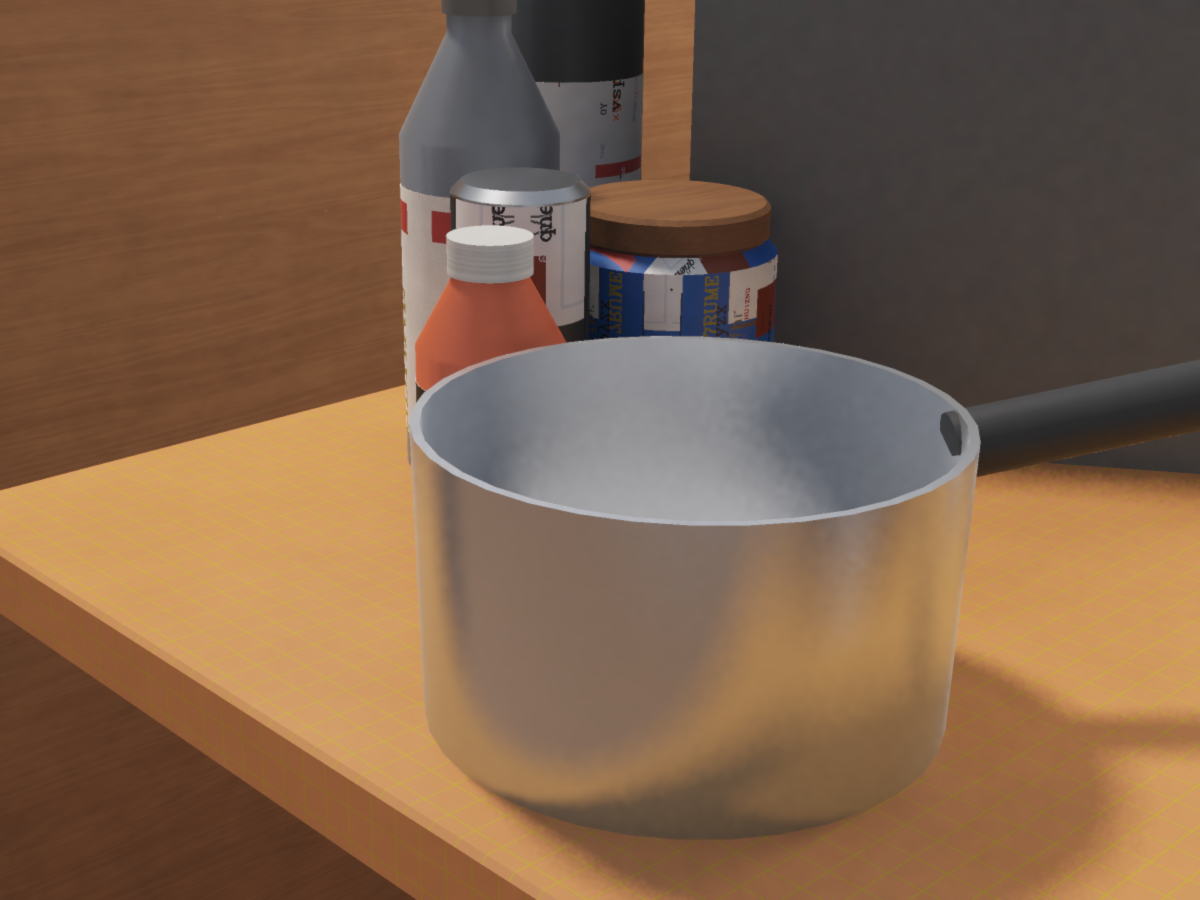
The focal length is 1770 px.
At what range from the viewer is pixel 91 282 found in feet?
3.482

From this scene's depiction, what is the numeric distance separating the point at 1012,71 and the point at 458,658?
14.39 inches

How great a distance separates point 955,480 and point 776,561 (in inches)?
2.50

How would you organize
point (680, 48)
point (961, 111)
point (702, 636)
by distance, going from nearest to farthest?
point (702, 636) → point (961, 111) → point (680, 48)

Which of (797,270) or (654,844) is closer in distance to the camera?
(654,844)

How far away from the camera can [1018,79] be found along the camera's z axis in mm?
720

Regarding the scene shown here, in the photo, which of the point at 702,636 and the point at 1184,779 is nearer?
the point at 702,636

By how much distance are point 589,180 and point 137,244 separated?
386 mm

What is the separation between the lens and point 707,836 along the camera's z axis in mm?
489

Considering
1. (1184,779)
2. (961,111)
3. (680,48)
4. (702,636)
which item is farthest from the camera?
(680,48)

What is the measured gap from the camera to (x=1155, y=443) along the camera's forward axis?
2.497 ft

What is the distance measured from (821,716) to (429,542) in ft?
0.400

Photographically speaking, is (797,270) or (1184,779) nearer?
(1184,779)

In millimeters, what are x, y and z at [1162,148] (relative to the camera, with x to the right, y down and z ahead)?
(228, -122, 719)

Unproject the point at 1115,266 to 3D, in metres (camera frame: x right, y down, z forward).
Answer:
(0.215, -0.076, 0.739)

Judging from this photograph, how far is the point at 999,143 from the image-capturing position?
0.730 meters

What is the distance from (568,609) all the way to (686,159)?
0.965 meters

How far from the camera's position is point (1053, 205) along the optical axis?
73.5 centimetres

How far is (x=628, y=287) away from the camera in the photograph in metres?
0.685

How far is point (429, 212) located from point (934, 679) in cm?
30.0

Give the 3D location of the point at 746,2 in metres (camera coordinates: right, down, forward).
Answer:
(0.060, -0.184, 0.729)

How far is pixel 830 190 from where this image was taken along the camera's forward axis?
74.9cm

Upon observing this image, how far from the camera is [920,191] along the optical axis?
29.23 inches
